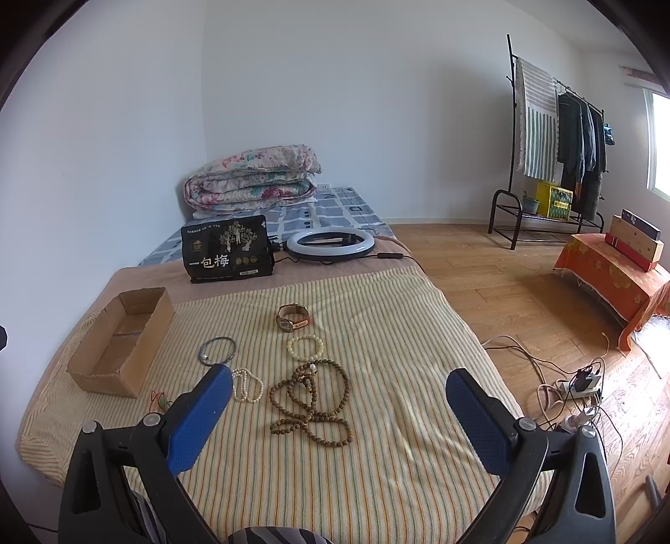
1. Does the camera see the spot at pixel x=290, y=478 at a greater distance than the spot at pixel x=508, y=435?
yes
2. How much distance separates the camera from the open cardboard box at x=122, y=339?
around 0.412 metres
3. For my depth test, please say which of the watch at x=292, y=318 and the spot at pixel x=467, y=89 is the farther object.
the spot at pixel x=467, y=89
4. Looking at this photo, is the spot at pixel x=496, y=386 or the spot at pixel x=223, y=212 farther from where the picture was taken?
the spot at pixel x=223, y=212
